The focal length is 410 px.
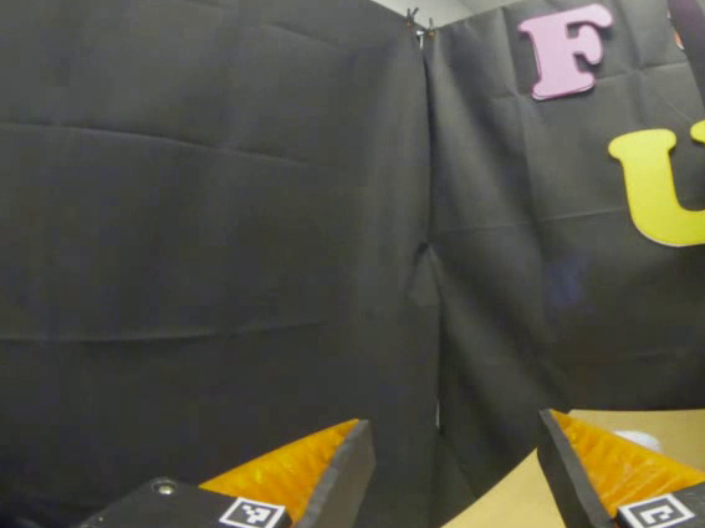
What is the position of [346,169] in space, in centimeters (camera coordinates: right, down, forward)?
(-2.1, -26.3, 96.3)

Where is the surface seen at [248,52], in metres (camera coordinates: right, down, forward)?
(-0.285, -0.551, 0.812)

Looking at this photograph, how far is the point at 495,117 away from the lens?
101.0 cm

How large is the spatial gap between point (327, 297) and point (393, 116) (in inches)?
24.96

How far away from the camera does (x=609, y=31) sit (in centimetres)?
76.8

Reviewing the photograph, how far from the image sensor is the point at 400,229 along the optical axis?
3.448ft

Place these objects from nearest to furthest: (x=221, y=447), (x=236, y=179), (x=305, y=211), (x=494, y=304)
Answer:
(x=221, y=447), (x=236, y=179), (x=305, y=211), (x=494, y=304)

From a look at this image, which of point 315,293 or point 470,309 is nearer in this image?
point 315,293

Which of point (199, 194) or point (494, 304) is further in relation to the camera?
point (494, 304)

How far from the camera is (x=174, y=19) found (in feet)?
2.25

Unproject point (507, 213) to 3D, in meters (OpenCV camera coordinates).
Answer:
(0.406, -0.150, 0.978)

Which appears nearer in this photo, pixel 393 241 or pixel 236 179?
pixel 236 179

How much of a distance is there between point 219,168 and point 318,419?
0.62 m

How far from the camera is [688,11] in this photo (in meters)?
0.31

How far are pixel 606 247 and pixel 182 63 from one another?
1082 millimetres

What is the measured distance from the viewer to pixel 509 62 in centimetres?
98.8

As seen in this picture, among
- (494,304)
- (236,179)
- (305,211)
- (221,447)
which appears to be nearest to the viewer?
(221,447)

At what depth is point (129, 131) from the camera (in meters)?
0.65

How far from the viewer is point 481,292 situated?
102.7 centimetres

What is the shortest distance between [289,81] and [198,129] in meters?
0.29

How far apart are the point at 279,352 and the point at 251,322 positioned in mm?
88

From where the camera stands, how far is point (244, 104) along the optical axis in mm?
805

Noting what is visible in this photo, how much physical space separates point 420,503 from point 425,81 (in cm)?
151.2
